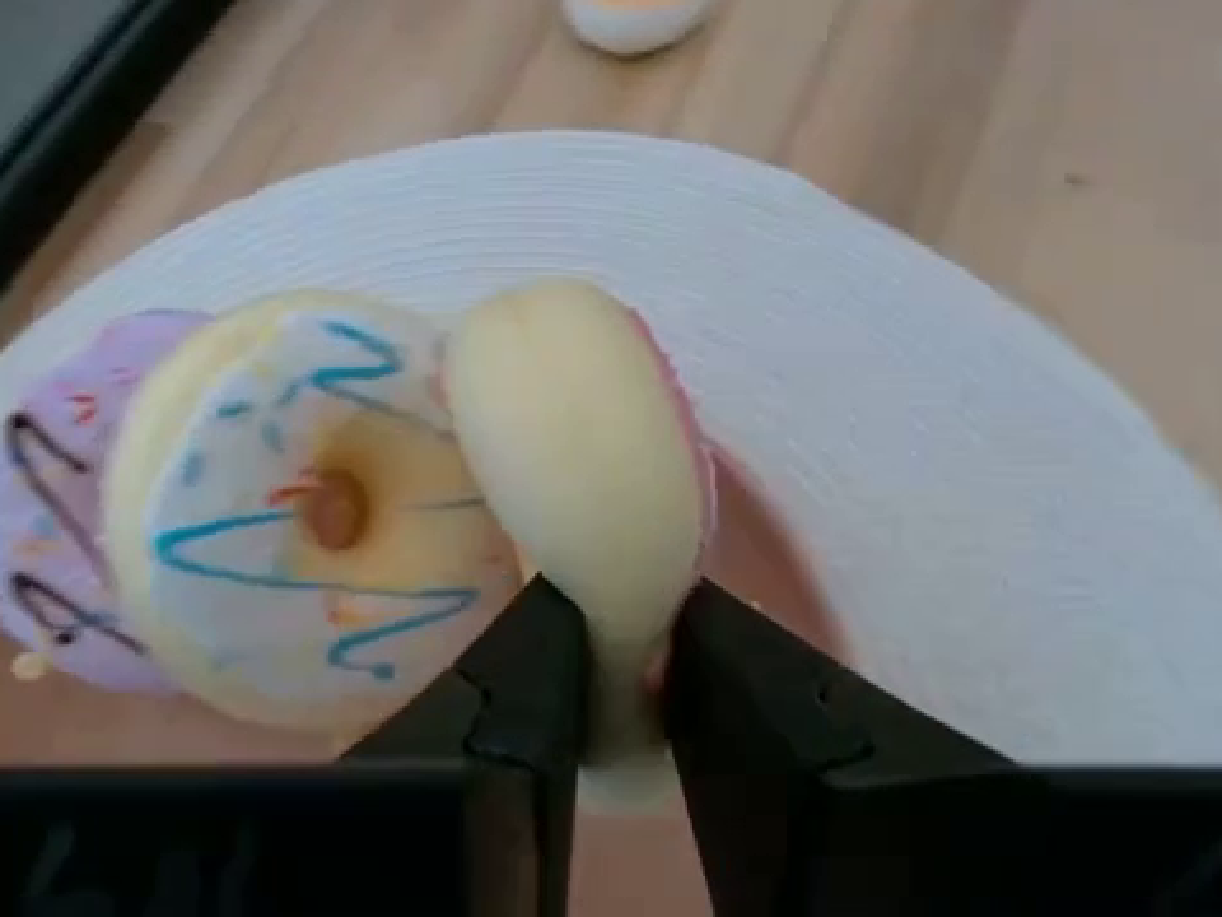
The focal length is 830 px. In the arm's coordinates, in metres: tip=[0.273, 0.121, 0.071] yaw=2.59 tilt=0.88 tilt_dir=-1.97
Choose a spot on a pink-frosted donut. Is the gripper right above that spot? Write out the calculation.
Pink-frosted donut: at (584, 485)
Where the gripper would land: (625, 610)
Offset right in the image ≈ -0.002 m
Offset up in the image ≈ 0.005 m
Image right, in the arm's axes = (cos(yaw), sin(yaw)) = (cos(2.59), sin(2.59)) = (-0.852, 0.524)
Image up, in the arm's axes = (-sin(yaw), cos(yaw)) = (-0.524, -0.852)
Move = offset right · image right + offset up · image up = -0.002 · (-0.852, 0.524) + 0.005 · (-0.524, -0.852) = (-0.001, -0.005) m
Target = tip + move = (0.273, 0.121) + (-0.001, -0.005) = (0.272, 0.116) m
Length of the move = √((-0.001)² + (-0.005)²) = 0.005 m
Lined up (within 0.02 m)? 0.005 < 0.02, so yes
